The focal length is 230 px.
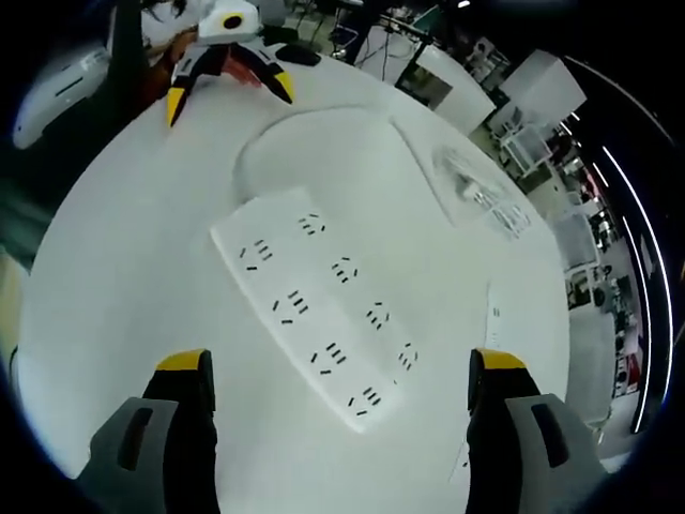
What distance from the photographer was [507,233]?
378 millimetres

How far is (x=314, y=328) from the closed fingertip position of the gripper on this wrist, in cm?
4.2

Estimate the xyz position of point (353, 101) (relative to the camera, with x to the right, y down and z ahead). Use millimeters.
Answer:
(22, -288, 346)

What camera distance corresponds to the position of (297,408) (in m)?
0.149

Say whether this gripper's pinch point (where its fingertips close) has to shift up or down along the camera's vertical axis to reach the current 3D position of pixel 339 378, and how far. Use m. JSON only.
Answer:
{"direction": "down", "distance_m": 0.034}

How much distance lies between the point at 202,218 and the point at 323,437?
21.9cm

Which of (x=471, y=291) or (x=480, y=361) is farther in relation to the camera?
(x=471, y=291)

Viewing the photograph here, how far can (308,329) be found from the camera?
15.5cm

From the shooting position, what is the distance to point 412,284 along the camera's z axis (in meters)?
0.235

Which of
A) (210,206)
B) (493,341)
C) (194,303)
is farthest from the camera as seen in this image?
(493,341)

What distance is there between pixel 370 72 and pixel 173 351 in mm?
2015

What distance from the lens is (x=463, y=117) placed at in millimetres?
1456

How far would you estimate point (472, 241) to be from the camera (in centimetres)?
31.2

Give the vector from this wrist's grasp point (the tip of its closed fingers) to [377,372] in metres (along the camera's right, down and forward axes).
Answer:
(0.016, 0.032, 0.028)

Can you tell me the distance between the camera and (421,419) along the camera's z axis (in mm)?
180

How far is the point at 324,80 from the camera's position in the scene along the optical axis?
34.8 cm

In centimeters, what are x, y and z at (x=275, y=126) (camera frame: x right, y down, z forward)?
(-8.5, -16.9, 25.0)

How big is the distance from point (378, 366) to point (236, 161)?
24.1 centimetres

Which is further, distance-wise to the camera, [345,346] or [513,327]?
[513,327]

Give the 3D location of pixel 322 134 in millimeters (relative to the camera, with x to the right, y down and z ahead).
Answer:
(-26, -166, 275)

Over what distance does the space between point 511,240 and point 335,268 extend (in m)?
0.417

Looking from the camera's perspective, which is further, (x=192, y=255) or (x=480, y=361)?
(x=192, y=255)

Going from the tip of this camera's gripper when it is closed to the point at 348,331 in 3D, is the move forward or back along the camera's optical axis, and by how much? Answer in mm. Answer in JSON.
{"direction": "forward", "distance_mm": 34}

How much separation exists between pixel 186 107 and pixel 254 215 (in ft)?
0.782

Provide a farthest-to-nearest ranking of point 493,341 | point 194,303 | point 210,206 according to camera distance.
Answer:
point 493,341, point 210,206, point 194,303

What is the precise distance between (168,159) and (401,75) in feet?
5.924

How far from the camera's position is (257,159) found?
8.72 inches
